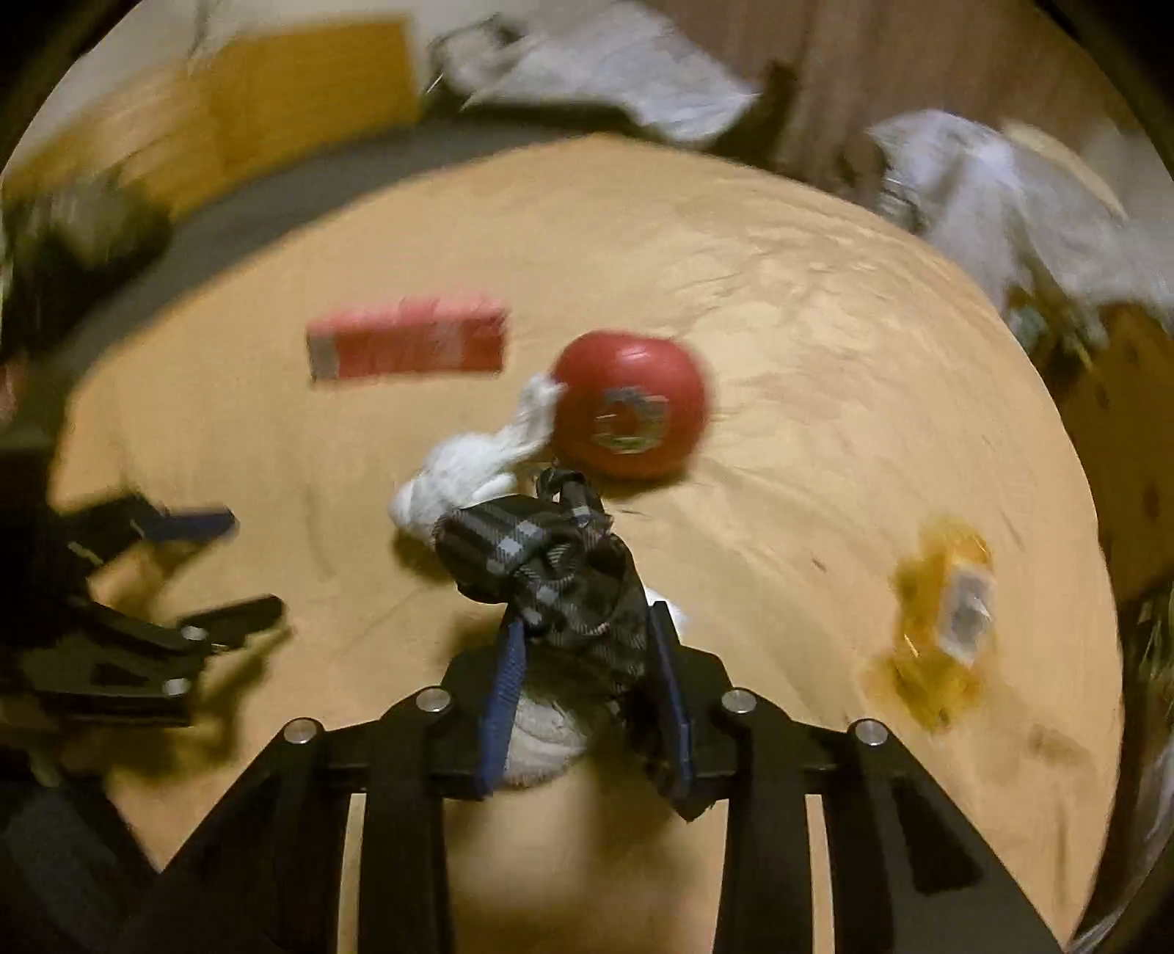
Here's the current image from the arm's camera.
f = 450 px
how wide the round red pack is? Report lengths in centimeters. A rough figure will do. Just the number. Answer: 7
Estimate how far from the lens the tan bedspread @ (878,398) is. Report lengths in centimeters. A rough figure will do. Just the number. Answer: 29
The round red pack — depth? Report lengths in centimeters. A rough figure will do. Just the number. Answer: 18
